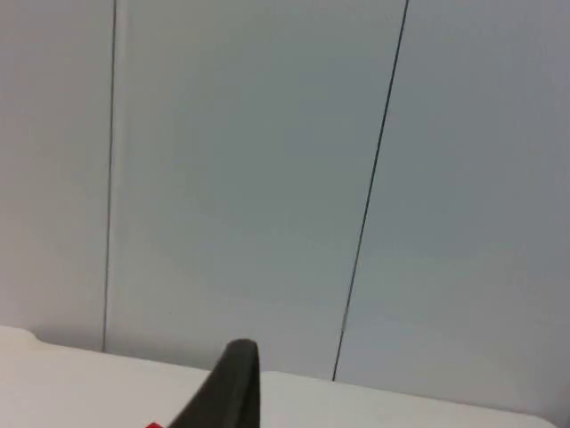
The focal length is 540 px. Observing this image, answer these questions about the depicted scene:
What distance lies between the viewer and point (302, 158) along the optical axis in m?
0.79

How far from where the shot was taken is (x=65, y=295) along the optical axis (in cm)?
90.3

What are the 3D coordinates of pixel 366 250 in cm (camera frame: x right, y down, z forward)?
(12.6, 3.2, 83.2)

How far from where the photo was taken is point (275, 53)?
0.74 metres

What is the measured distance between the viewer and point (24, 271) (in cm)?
89.2

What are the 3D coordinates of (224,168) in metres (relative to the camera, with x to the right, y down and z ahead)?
(-0.088, -0.091, 0.802)

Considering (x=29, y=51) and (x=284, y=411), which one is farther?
(x=284, y=411)

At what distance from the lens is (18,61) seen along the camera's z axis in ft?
2.51

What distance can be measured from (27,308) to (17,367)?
4.39 inches

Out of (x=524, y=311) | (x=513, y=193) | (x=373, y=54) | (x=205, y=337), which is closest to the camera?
(x=373, y=54)

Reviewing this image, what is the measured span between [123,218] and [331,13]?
43.0 cm

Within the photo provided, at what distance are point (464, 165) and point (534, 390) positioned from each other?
40.8 centimetres

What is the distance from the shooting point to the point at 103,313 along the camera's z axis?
0.91 meters

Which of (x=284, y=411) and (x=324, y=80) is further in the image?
(x=284, y=411)

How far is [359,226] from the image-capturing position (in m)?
0.82

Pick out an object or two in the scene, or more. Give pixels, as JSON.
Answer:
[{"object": "red cube", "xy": [152, 424]}]

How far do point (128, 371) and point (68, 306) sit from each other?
15.3 cm

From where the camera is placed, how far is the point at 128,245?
0.86m
